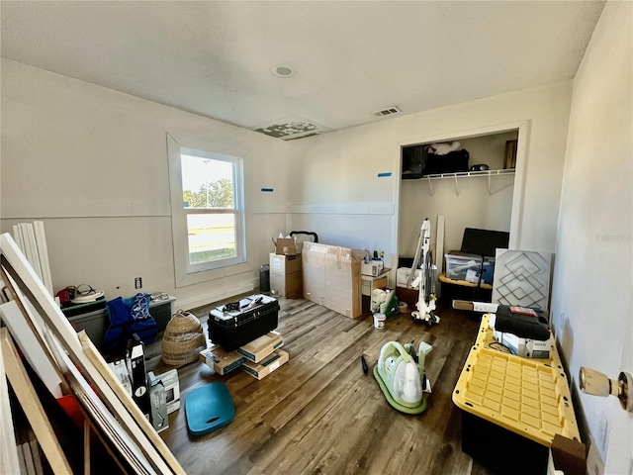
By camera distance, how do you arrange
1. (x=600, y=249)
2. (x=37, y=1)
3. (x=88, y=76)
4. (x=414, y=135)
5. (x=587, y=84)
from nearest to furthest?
(x=600, y=249)
(x=37, y=1)
(x=587, y=84)
(x=88, y=76)
(x=414, y=135)

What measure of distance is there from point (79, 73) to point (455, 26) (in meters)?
3.08

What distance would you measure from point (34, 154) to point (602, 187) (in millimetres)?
4023

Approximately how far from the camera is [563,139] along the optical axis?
236cm

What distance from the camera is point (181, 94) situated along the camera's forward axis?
262 centimetres

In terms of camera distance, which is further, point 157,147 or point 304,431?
point 157,147

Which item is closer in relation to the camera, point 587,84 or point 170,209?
point 587,84

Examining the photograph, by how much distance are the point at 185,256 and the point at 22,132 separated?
5.82ft

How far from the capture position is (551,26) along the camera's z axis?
63.8 inches

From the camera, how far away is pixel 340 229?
4008 mm

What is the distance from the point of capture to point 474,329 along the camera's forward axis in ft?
9.00

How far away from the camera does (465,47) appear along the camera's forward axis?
185 cm

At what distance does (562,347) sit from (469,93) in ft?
7.96

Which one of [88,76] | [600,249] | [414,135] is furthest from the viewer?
[414,135]

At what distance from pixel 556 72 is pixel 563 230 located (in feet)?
4.50

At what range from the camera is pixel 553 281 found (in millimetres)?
2385

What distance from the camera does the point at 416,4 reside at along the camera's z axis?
1.45 m

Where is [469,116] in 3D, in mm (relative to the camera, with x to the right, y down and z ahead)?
(1717, -1362, 2809)

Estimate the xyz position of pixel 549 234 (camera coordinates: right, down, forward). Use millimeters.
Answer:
(2330, -35, 2500)

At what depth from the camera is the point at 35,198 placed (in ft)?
7.20

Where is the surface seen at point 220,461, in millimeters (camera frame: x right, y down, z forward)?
(-509, 1183, 1319)

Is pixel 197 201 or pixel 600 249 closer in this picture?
pixel 600 249

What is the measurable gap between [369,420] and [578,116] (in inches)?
107
